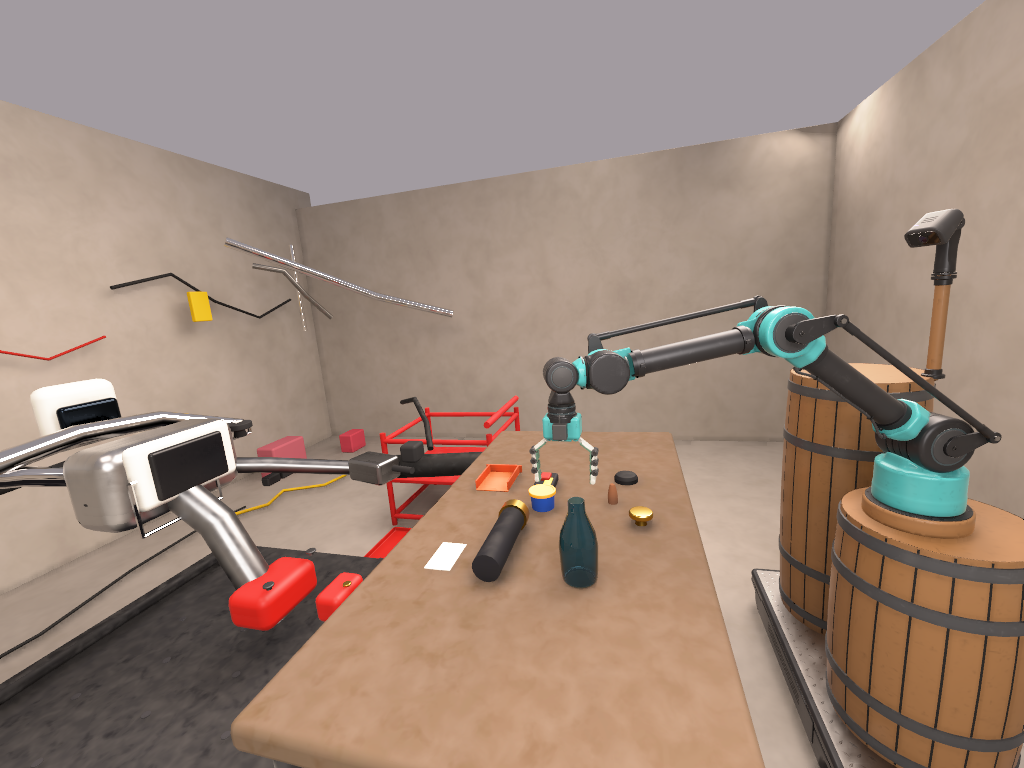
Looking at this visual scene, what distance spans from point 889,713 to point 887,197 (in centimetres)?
270.6

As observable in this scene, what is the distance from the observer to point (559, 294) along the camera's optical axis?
383.2 cm

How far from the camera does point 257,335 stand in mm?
3883

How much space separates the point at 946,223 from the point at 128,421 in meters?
2.702

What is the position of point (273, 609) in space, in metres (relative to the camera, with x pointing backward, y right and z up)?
(-1.438, -0.797, -0.754)

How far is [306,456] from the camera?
390.3cm

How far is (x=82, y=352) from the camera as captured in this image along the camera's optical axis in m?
2.647

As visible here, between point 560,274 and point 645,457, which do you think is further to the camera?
point 560,274

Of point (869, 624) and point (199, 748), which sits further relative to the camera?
point (199, 748)

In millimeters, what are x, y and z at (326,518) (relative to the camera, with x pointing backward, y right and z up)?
(-2865, -1236, -896)

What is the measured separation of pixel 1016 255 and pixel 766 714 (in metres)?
1.951

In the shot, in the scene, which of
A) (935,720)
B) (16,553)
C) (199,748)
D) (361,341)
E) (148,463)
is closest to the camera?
(935,720)

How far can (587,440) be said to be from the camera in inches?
64.93

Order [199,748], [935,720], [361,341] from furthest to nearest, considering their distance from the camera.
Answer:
[361,341] → [199,748] → [935,720]

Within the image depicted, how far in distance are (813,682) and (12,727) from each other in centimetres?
245.7

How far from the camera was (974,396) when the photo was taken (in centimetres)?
189.1

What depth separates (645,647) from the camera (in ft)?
2.208

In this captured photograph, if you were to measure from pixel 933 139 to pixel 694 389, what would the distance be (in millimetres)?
2077

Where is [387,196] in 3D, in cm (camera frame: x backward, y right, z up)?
(-406.8, -117.8, 177.4)

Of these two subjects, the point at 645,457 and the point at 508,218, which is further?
the point at 508,218

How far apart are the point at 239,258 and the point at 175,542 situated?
7.686ft

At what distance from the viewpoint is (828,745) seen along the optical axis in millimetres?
1095

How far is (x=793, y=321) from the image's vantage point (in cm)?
89.9
